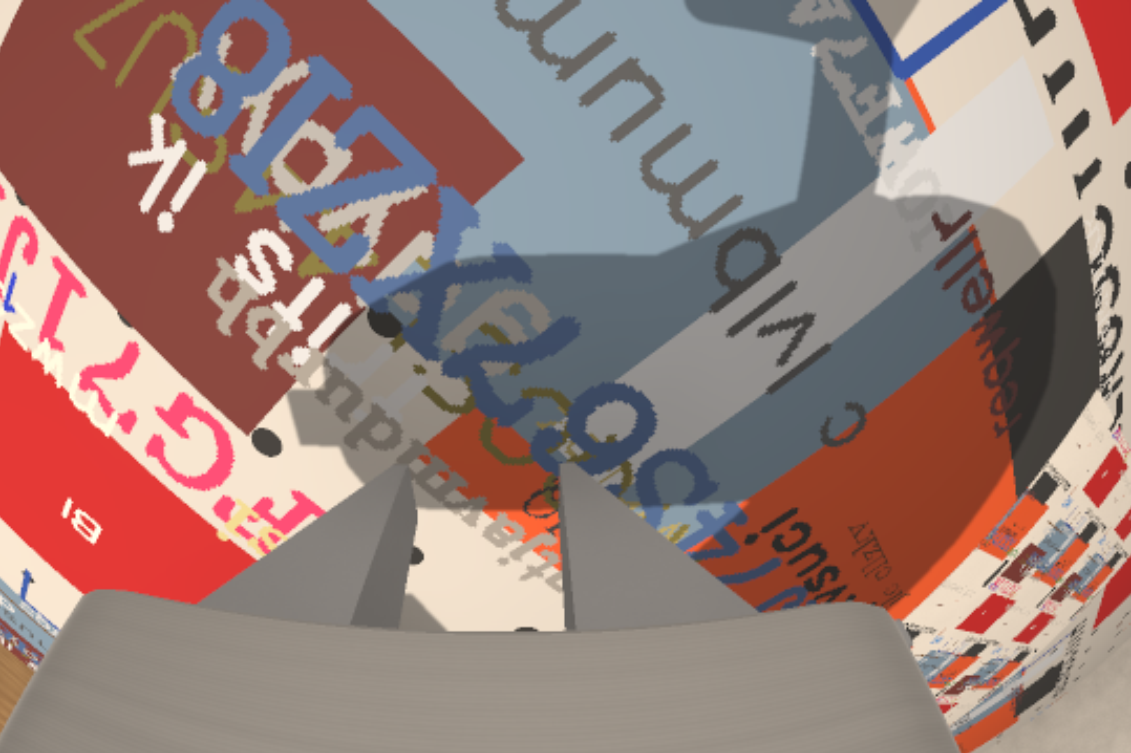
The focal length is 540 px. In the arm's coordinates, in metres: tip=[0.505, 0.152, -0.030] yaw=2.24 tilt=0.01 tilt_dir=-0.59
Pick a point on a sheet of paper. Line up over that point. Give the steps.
Sheet of paper: at (1035, 565)
Spot straight below the gripper: (490, 451)
Gap right in the image ≈ 0.235 m
Gap up in the image ≈ -0.080 m
Image right, in the arm's axes = (cos(yaw), sin(yaw)) = (cos(2.24), sin(2.24)) = (-0.620, 0.784)
Image up, in the arm's axes = (-sin(yaw), cos(yaw)) = (-0.784, -0.620)
Move = gap right × image right + gap up × image up = 0.235 × (-0.620, 0.784) + (-0.080) × (-0.784, -0.620) = (-0.083, 0.234) m
Target = tip + move = (0.505, 0.152) + (-0.083, 0.234) = (0.422, 0.386) m
Length of the move = √((-0.083)² + 0.234²) = 0.248 m
Lined up before moving (within 0.02 m)? 0.248 ≥ 0.02, so no
